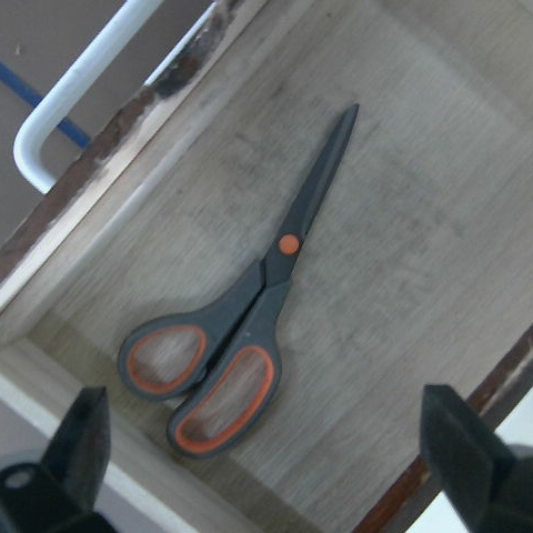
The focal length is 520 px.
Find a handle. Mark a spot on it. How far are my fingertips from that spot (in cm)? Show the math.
Where the fingertips would meet: at (265, 391), depth ≈ 15.9 cm
Handle: at (230, 400), depth ≈ 26.7 cm
Forward = object depth − fingertip depth = 26.7 − 15.9 = 10.8 cm
Right of the fingertips ≈ -1.0 cm
Down from the fingertips ≈ 3.1 cm
Distance = √(forward² + right² + down²) = √(10.8² + (-1.0)² + 3.1²) = 11.3 cm
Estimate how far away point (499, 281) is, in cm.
26.9
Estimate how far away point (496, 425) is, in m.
0.186
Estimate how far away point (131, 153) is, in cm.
21.5
